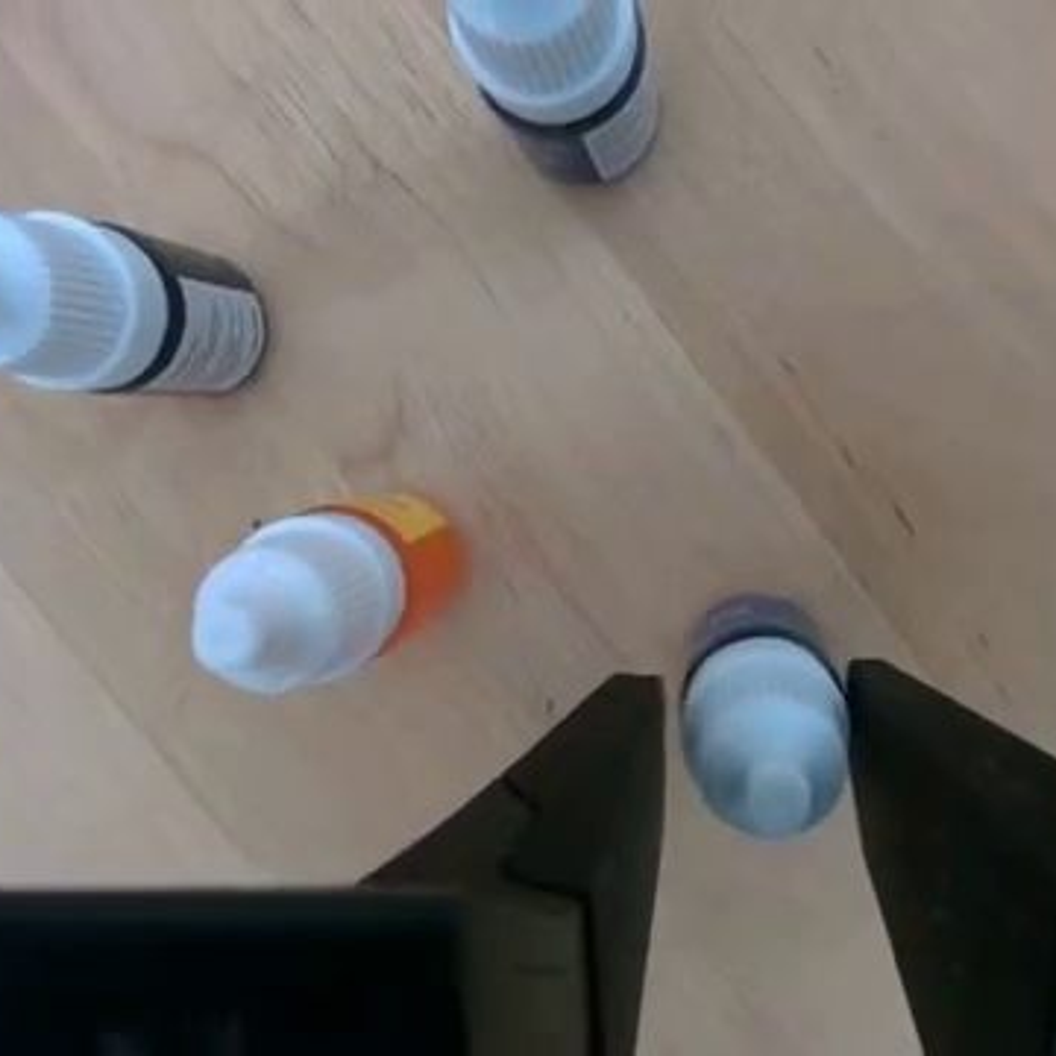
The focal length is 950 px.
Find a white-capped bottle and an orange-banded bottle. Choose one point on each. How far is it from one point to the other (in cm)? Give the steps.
White-capped bottle: pixel (57, 297), depth ≈ 8.7 cm
Orange-banded bottle: pixel (344, 573), depth ≈ 9.2 cm
Gap in the image plane ≈ 3.6 cm
Depth gap = 9.2 - 8.7 = 0.5 cm
Total distance = √(gap in the image plane² + depth gap²) = √(3.6² + 0.5²) = 3.6 cm
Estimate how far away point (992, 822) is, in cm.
6.8
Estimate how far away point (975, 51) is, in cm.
11.5
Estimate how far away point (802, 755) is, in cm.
8.6
